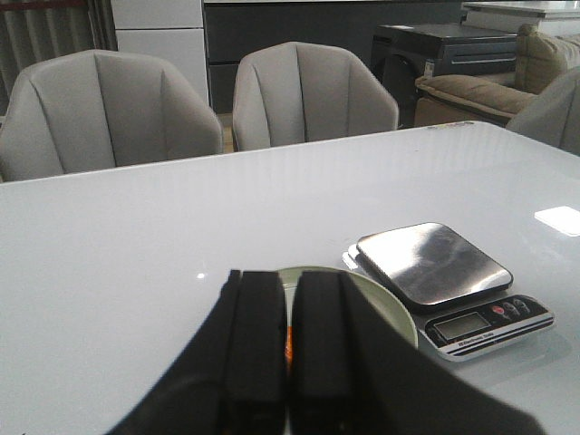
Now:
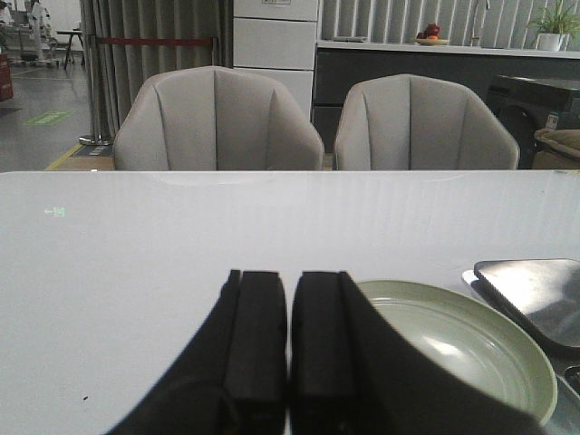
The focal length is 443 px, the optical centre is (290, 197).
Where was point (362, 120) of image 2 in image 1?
[256, 93]
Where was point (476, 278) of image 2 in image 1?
[358, 252]
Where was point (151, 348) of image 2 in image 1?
[79, 372]
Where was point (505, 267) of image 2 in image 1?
[379, 239]
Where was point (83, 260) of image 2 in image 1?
out of view
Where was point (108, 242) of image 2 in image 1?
[12, 268]
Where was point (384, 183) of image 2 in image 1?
[281, 160]
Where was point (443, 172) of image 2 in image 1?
[333, 141]
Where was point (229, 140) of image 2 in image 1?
[123, 126]
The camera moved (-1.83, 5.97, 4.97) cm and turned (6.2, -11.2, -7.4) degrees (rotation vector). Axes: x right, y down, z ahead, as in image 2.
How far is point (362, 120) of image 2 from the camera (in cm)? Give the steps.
In image 1: (256, 93)
Lens distortion: small
Without the rotation = (256, 93) rotated by (-6.2, 11.2, 7.4) degrees = (353, 144)
Disparity in y = 144 − 120 = 24 px
Pixels from centre = 144 − 197 = -53 px
Depth = (focal length × move down − pixels from centre × move ahead) / disparity = (443 × 5.97 − (-53) × 4.97) / 24 = (2644.71 − (-263.41)) / 24 = 2908.12 / 24 = 121.2 cm
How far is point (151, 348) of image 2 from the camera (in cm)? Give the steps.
In image 1: (79, 372)
Lens distortion: small
Without the rotation = (79, 372) rotated by (-6.2, 11.2, 7.4) degrees = (148, 391)
Disparity in y = 391 − 348 = 43 px
Pixels from centre = 391 − 197 = 194 px
Depth = (focal length × move down − pixels from centre × move ahead) / disparity = (443 × 5.97 − 194 × 4.97) / 43 = (2644.71 − 964.18) / 43 = 1680.53 / 43 = 39.1 cm
